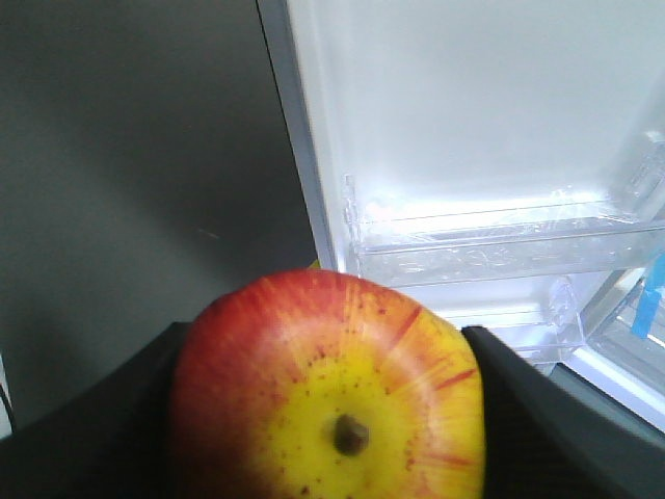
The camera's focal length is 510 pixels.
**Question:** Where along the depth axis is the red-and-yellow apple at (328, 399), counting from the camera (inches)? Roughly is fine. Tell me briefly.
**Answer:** Close to 4in.

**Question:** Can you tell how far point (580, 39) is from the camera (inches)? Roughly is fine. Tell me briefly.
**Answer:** Roughly 14in from the viewpoint.

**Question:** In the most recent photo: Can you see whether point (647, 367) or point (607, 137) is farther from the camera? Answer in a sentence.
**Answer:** The farther one is point (647, 367).

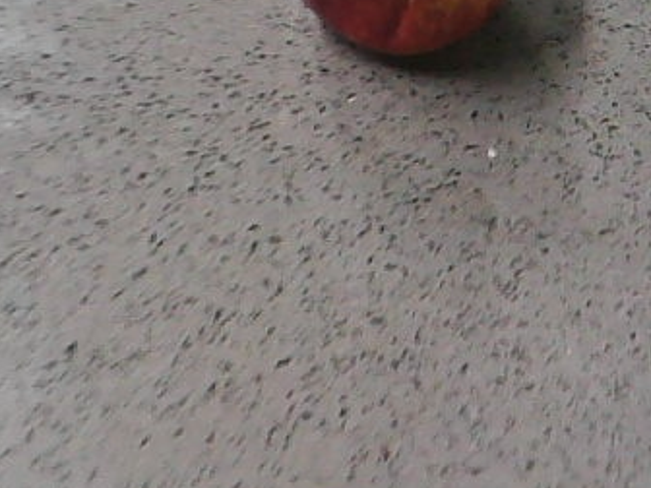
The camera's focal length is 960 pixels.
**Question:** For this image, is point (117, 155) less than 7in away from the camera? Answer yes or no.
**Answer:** No.

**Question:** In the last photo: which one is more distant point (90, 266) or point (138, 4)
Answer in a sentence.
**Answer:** Point (138, 4), it's more distant.

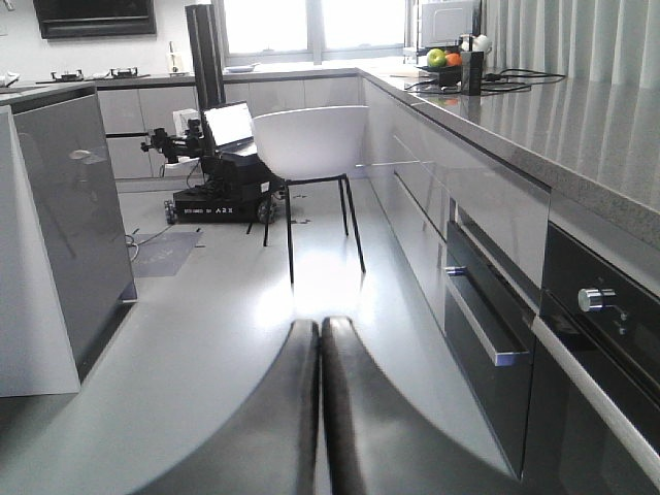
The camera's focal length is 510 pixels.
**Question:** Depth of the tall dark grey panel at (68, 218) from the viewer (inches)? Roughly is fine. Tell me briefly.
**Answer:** Around 66in.

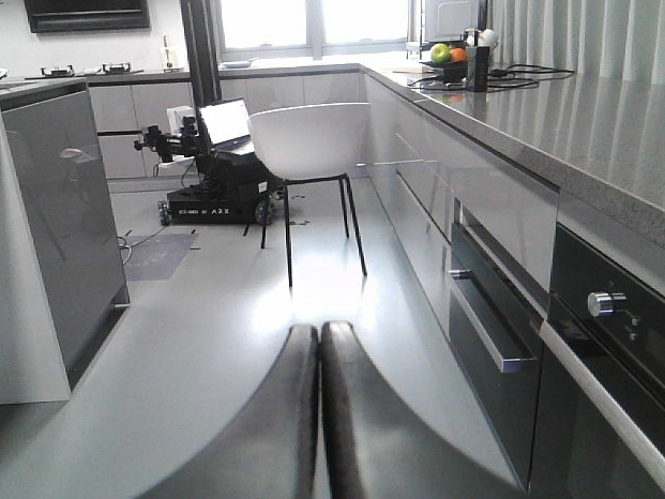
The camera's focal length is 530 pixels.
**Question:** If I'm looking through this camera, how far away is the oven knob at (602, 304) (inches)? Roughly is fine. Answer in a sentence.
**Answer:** I'd estimate 29in.

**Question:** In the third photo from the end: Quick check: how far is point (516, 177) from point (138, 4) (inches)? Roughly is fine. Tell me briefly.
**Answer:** Around 5in.

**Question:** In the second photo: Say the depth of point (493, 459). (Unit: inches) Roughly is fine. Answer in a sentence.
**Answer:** It's about 10in away.

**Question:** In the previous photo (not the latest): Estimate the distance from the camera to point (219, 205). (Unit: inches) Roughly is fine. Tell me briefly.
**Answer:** Depth: 127in.

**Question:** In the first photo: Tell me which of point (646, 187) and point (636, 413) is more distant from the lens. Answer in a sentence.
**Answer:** Point (636, 413) is further.

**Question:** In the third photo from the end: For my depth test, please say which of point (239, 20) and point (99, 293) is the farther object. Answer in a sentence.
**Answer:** My answer is point (239, 20).

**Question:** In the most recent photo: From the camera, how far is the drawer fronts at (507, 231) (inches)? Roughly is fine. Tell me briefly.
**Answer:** Maybe 43in.

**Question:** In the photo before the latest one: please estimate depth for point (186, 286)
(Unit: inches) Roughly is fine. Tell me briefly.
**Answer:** About 95in from the camera.

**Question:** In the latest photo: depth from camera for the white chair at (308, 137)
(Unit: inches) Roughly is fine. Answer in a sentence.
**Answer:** It's about 89in away.

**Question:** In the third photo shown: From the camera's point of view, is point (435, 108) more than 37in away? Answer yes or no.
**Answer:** Yes.

